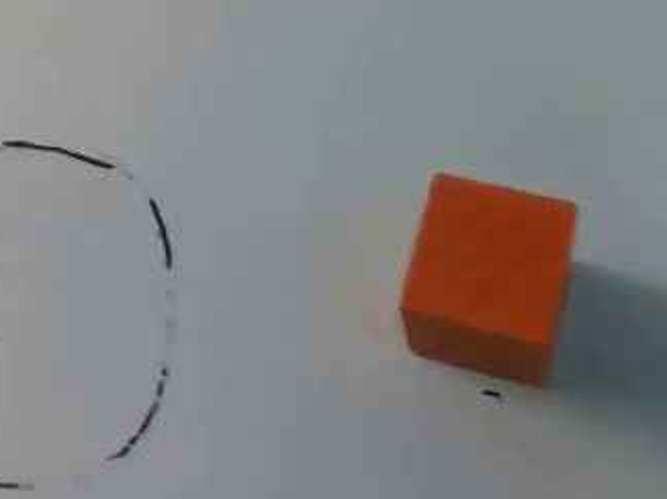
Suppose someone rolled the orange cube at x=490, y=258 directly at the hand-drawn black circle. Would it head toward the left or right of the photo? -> left
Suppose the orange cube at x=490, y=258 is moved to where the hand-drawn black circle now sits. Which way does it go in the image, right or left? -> left
